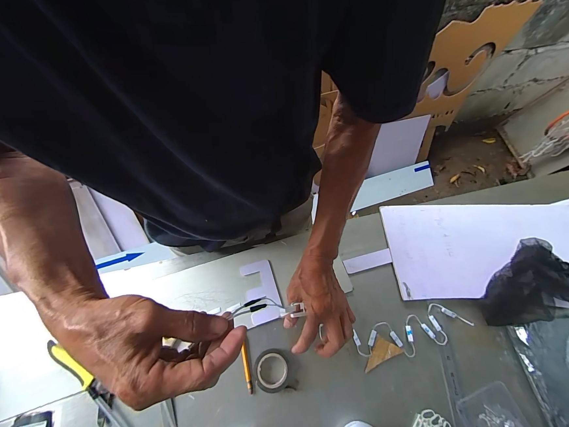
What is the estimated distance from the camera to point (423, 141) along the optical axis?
1.490 m

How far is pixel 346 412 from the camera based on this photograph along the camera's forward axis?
0.402 metres

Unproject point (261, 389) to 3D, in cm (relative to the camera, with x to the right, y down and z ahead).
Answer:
(-3.7, 28.4, 40.4)

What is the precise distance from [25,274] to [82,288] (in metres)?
0.044

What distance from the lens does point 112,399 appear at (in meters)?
0.389

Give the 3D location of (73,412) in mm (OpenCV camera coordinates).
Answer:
(-325, 305, 386)

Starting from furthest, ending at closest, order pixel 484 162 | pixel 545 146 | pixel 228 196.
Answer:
pixel 484 162 → pixel 545 146 → pixel 228 196

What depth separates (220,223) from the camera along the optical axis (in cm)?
35.7

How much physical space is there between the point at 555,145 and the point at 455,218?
1353 mm

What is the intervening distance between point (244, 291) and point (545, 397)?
0.527 m

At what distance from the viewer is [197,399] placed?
15.68 inches

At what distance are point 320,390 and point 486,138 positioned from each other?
6.690 ft

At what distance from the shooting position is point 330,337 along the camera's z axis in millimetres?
372

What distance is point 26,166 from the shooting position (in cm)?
27.0

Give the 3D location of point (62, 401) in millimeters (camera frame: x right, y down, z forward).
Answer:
(-347, 293, 393)

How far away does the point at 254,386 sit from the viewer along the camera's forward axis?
16.00 inches

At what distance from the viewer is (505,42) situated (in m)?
1.110

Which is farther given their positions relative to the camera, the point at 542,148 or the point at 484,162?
the point at 484,162

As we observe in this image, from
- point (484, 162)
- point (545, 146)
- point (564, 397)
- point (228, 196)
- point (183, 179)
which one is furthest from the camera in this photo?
point (484, 162)

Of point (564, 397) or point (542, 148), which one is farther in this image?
point (542, 148)

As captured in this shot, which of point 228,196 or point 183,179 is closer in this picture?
point 183,179

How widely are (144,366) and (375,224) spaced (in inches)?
19.25

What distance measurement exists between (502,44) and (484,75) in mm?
228
